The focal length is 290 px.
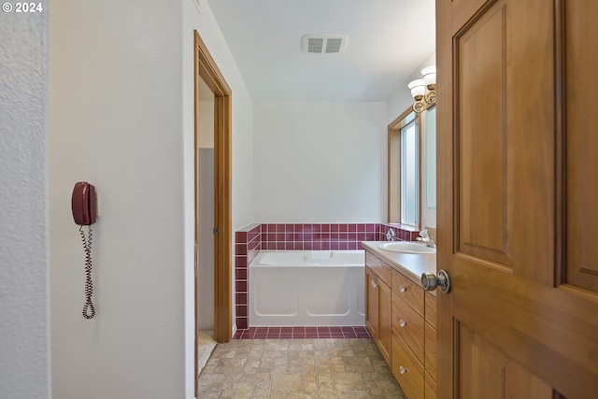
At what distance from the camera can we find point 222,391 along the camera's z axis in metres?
1.89

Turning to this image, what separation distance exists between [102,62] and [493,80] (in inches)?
67.2

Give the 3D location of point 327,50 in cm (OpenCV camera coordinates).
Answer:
(24, -123, 242)

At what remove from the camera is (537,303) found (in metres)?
0.56

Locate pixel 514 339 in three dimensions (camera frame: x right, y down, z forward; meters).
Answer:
(0.45, 0.30, 0.62)

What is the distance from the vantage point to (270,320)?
285 centimetres

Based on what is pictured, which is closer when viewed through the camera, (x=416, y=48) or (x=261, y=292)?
(x=416, y=48)

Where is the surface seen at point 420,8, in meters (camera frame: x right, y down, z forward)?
(0.80, -1.25, 1.91)

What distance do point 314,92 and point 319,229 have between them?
64.7 inches

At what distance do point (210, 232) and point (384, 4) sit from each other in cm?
223

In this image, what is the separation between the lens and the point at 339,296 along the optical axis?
2.86 meters

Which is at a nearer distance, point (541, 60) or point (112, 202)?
point (541, 60)

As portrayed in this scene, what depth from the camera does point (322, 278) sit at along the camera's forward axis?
2.86 m

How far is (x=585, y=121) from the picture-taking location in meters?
0.48

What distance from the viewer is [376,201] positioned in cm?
374

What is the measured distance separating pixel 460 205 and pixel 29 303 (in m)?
0.92

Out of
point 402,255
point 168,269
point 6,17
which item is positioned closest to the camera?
point 6,17

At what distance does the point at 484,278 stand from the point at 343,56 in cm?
232

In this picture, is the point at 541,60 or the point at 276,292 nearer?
the point at 541,60

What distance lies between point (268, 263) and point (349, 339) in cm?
109

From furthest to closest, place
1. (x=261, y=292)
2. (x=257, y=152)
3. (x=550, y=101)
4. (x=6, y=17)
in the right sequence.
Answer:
1. (x=257, y=152)
2. (x=261, y=292)
3. (x=550, y=101)
4. (x=6, y=17)

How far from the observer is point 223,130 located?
2486 millimetres

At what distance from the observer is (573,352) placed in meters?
0.48
